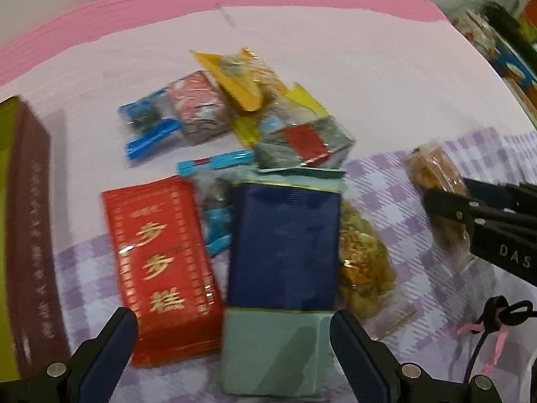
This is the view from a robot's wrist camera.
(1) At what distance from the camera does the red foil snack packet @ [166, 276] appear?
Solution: Roughly 5.8 inches from the viewpoint.
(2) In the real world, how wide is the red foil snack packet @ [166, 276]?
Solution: I'd say 2.0 inches.
